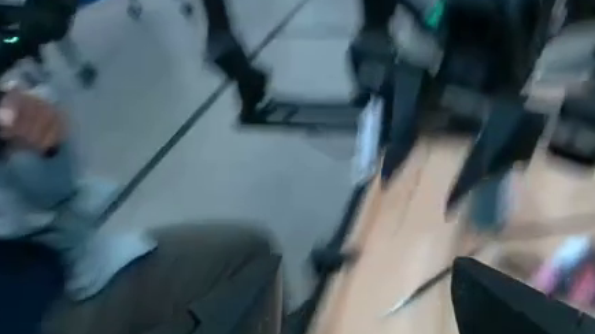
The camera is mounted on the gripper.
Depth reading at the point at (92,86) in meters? 3.2 m
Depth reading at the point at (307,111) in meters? 0.8 m
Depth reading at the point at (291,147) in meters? 2.2 m
